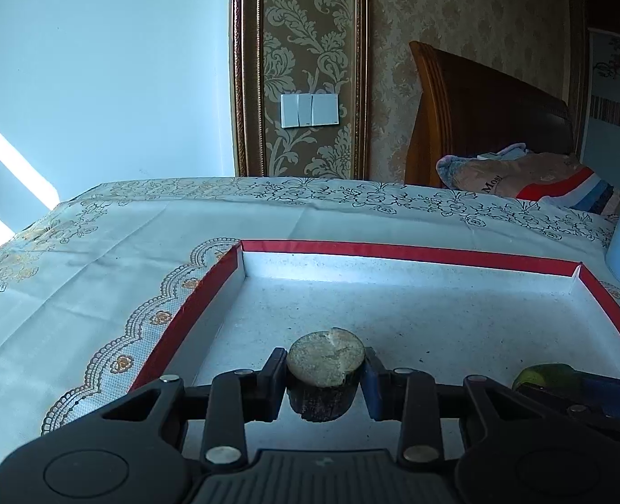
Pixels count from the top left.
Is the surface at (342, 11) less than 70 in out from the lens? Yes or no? Yes
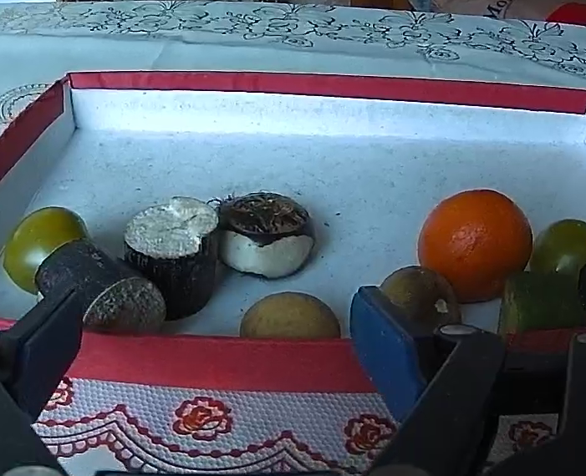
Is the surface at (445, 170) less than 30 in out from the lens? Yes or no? Yes
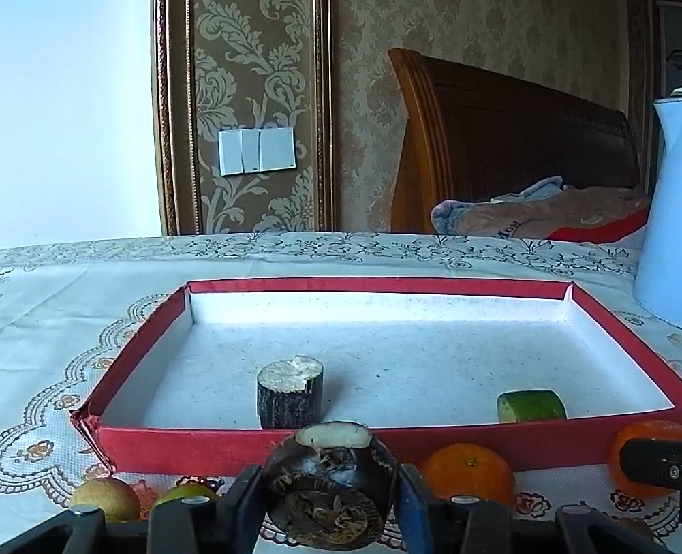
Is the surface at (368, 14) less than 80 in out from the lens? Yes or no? Yes
